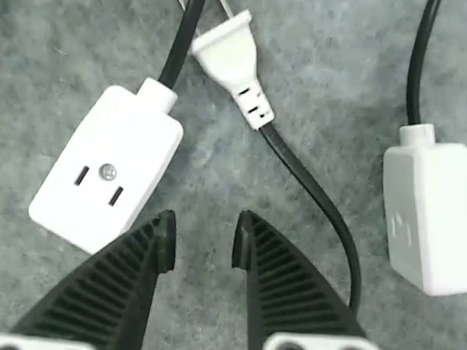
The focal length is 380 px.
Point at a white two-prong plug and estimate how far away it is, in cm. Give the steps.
Position in the image: (225, 50)
Endpoints: (198, 62), (256, 49)
Apparent span = √((256 - 198)² + (62 - 49)²) = 59 px
Real span ≈ 2.0 cm
Distance = focal length · real span / apparent span = 380 · 2.0 / 59 = 12.9 cm
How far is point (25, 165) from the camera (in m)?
0.135
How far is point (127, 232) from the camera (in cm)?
11.9
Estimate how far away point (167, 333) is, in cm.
14.6
